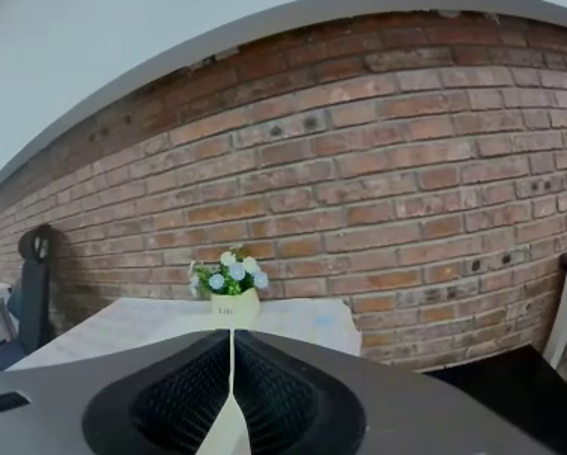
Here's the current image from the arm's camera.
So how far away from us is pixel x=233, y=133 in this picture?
approx. 54.5 cm

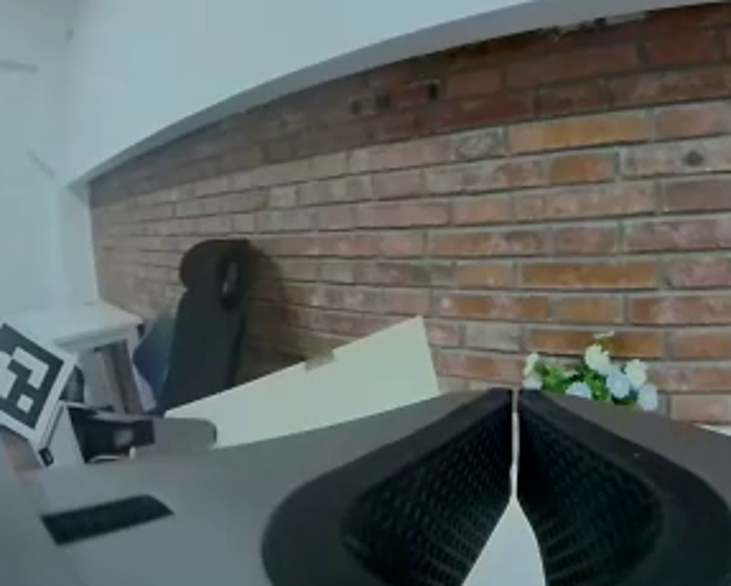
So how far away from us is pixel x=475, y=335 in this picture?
approx. 70.9 cm

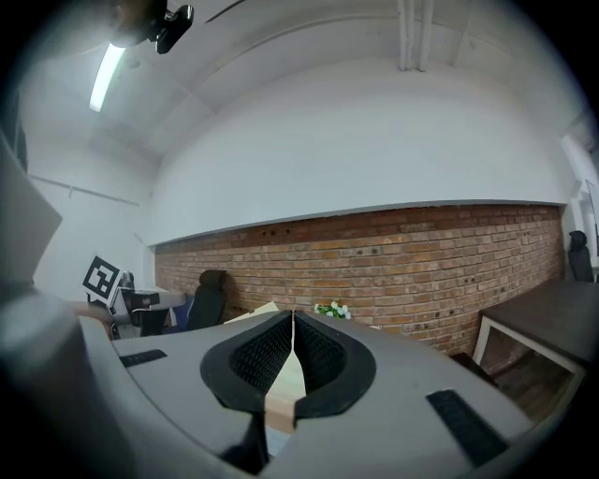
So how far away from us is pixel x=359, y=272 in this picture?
approx. 77.3 cm

